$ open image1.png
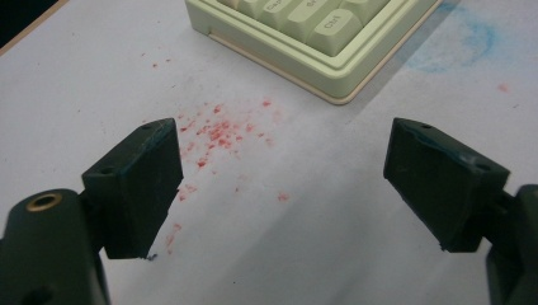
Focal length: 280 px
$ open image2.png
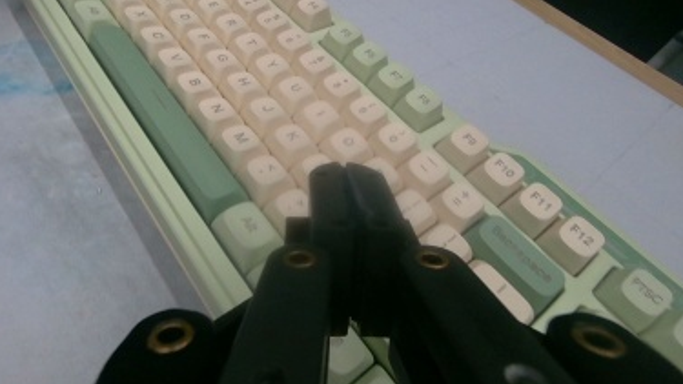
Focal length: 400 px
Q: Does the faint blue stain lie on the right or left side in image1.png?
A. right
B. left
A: A
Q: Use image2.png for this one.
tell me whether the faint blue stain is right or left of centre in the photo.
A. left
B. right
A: A
